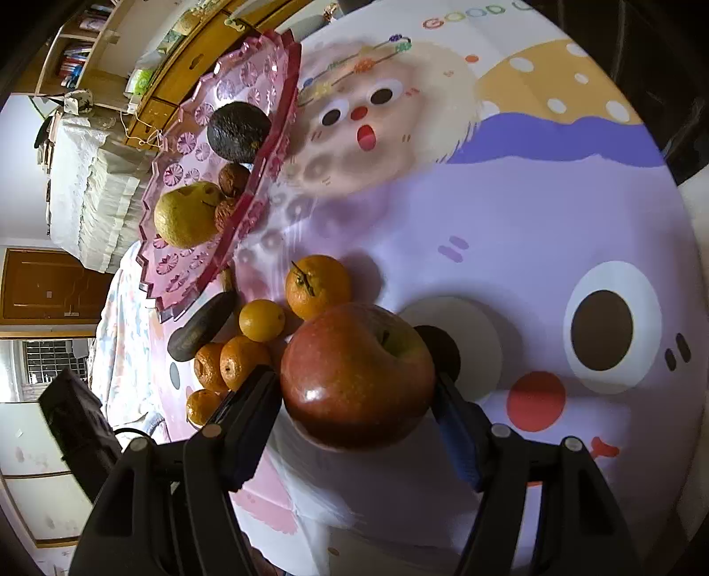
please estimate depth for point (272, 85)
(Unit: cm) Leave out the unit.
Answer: 17.3
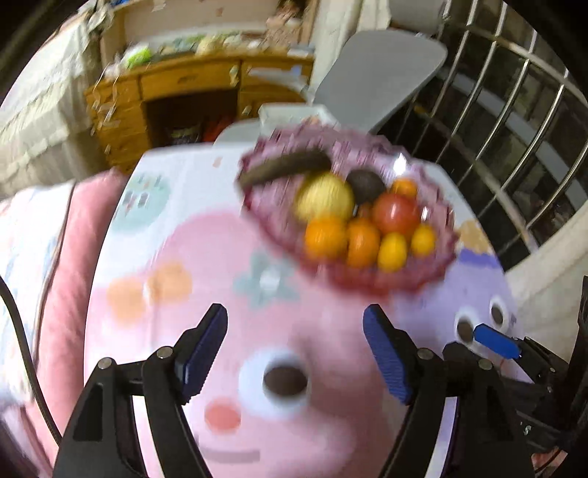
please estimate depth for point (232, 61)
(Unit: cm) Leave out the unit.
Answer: 70.6
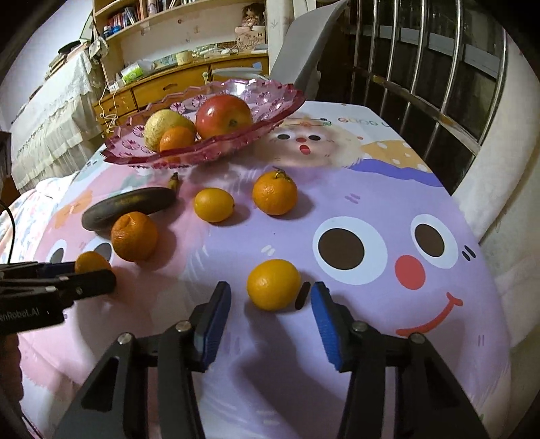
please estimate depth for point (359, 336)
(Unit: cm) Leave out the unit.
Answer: 6.7
